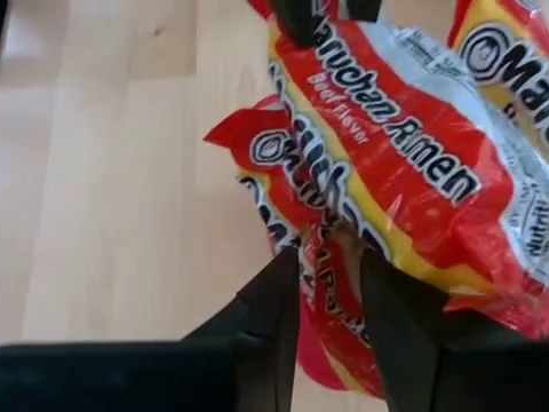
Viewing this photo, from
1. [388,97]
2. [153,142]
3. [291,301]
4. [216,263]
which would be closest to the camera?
[291,301]

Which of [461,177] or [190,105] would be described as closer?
[461,177]

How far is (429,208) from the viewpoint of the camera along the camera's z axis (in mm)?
77

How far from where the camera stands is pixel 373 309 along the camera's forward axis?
93mm

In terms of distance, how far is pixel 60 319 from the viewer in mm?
213

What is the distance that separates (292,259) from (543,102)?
0.11 meters

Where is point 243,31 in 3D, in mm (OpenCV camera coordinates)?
(-22, -124, 268)

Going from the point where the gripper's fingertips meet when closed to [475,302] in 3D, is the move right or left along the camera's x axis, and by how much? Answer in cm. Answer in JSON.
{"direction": "right", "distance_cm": 2.1}

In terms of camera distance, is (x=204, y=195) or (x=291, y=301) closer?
(x=291, y=301)

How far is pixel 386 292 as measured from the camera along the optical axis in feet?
0.27

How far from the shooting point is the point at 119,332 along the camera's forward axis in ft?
0.68

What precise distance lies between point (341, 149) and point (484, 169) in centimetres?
3.6

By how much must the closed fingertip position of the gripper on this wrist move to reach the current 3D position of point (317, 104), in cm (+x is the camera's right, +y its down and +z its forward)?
(-0.6, -4.9, 0.2)

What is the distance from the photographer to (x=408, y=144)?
0.09 meters

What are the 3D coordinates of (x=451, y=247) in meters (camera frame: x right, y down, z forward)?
(0.035, 0.008, 0.071)

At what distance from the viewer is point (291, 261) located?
0.311 feet

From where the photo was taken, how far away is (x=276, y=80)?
0.12 m

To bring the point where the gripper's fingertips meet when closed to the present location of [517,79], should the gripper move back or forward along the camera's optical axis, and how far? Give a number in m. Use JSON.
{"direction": "forward", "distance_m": 0.024}

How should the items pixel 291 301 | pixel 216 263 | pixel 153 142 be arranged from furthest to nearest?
pixel 153 142 → pixel 216 263 → pixel 291 301

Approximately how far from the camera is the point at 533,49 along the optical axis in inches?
5.07

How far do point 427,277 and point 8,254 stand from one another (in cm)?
24.1

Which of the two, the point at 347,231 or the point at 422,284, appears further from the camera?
the point at 347,231

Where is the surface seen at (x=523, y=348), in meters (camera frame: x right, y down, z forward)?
(0.029, 0.017, 0.041)

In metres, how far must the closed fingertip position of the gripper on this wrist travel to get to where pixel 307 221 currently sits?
0.02

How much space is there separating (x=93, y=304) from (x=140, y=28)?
19.2 centimetres

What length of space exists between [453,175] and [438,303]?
0.03 meters

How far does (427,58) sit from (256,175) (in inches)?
2.52
